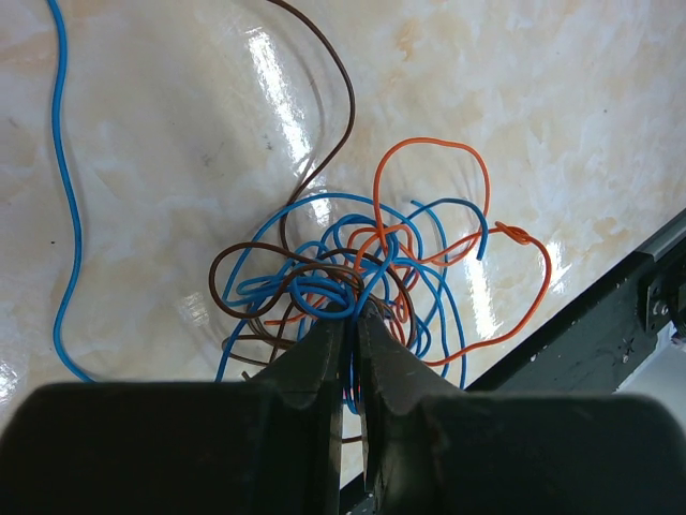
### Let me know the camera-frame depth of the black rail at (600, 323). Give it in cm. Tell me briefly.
Estimated at 33.4 centimetres.

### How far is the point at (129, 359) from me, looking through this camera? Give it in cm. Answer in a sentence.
I'd say 15.5 centimetres.

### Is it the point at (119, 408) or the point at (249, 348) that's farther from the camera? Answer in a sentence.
The point at (249, 348) is deeper.

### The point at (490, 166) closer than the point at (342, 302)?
no

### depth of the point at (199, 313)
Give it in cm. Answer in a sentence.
I'd estimate 16.4 centimetres.

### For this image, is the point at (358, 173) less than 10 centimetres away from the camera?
no

